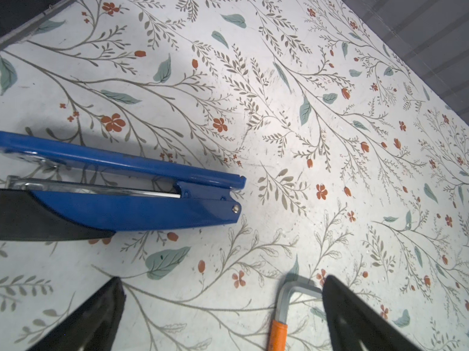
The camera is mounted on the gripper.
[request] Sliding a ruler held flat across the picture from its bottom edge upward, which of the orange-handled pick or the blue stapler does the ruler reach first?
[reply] the orange-handled pick
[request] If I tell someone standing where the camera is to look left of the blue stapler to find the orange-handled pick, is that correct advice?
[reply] no
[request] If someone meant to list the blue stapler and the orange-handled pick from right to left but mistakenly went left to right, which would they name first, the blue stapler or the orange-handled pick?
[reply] the blue stapler
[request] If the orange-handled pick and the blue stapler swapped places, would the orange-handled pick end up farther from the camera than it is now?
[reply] no
